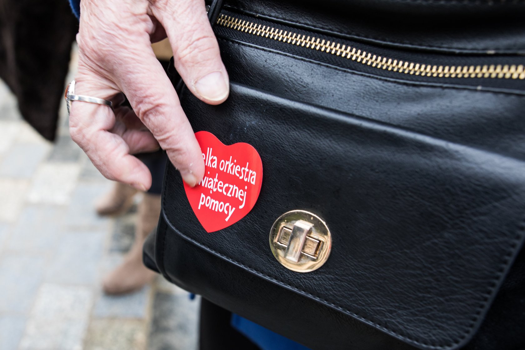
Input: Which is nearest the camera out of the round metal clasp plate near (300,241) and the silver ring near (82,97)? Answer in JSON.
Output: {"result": "round metal clasp plate"}
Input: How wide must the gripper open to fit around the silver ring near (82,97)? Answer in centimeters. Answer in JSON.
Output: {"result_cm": 2.0}
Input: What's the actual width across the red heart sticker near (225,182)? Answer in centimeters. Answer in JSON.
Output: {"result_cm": 4.7}
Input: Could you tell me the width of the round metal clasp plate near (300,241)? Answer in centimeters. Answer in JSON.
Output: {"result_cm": 3.2}
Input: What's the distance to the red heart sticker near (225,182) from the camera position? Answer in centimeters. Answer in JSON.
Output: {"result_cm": 26.1}
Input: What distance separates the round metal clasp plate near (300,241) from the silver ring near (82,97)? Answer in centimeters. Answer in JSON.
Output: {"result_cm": 14.6}
